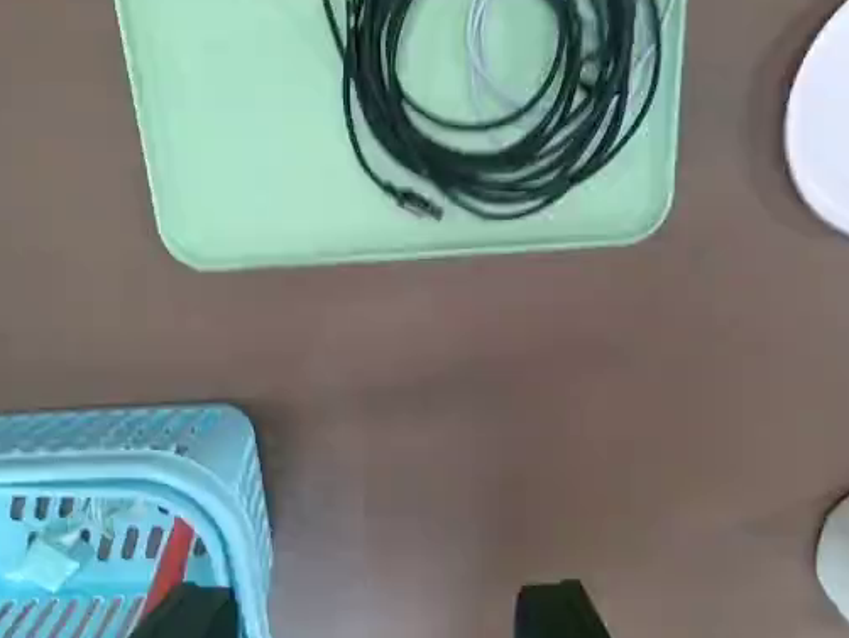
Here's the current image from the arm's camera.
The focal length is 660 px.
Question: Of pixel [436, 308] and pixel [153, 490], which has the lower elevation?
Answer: pixel [436, 308]

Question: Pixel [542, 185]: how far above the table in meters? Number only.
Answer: 0.016

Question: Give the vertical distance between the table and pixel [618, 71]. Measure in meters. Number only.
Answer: 0.020

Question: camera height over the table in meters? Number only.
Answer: 0.503

